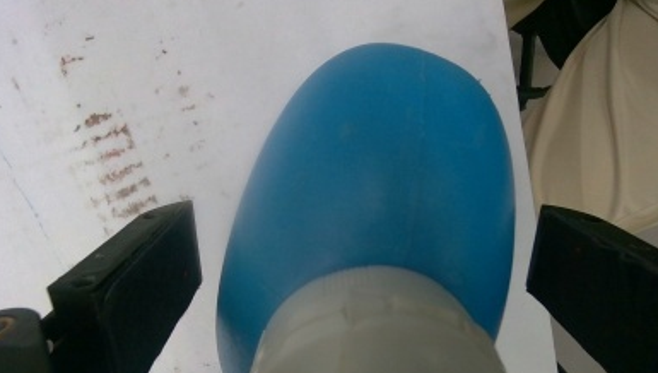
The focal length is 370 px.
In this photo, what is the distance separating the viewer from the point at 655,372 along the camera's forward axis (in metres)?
0.064

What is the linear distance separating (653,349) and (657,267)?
0.014m

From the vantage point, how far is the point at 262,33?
212mm

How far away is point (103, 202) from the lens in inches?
8.62

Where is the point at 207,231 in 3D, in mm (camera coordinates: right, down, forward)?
(-76, 28, 231)

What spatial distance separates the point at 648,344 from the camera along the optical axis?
0.215 ft

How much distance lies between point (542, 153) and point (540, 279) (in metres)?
0.379

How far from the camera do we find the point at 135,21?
0.203 meters

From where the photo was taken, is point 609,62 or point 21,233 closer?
point 21,233

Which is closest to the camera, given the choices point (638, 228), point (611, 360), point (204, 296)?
point (611, 360)

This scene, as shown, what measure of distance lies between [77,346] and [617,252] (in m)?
0.099

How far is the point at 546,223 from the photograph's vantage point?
0.091 m

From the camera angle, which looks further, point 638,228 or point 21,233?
point 638,228

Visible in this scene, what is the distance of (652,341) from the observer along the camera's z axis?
0.065 meters

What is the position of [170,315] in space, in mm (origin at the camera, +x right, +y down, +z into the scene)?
(-36, 30, 83)

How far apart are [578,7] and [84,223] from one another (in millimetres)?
551

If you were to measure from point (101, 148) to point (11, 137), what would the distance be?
5.0cm

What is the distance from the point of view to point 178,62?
0.208 metres

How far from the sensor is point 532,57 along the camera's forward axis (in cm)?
77.7

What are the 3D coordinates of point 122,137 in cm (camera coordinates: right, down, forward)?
(-11.9, -2.8, 21.2)

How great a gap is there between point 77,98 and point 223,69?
0.272 feet

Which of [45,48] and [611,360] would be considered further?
[45,48]

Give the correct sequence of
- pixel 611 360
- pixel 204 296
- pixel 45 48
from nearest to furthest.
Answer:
pixel 611 360 → pixel 45 48 → pixel 204 296
